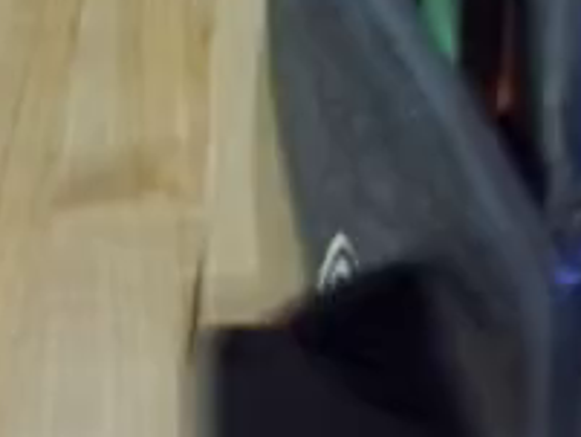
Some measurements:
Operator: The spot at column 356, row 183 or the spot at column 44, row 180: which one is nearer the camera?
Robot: spot at column 356, row 183
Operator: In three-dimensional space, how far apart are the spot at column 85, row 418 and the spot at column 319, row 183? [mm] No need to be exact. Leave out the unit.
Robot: 96
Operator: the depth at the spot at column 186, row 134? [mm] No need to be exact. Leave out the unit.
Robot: 327
